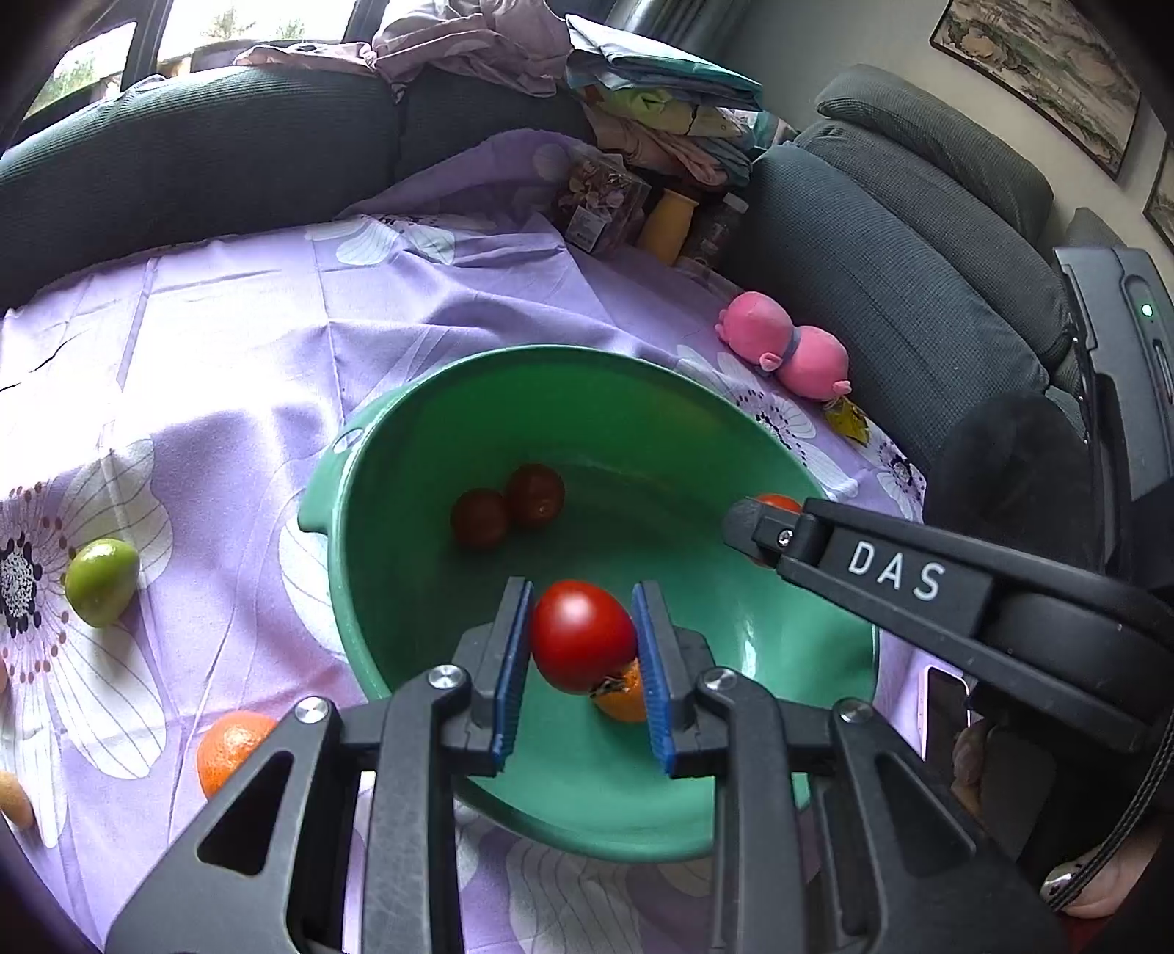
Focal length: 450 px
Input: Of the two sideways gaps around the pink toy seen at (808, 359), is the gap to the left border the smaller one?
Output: no
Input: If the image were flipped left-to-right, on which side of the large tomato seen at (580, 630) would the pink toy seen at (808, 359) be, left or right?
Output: left
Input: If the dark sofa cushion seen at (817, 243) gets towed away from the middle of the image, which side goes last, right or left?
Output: left
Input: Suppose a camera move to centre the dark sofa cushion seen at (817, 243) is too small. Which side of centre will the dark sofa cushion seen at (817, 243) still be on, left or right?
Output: right
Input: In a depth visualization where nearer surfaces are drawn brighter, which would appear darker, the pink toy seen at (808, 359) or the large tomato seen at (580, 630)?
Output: the pink toy
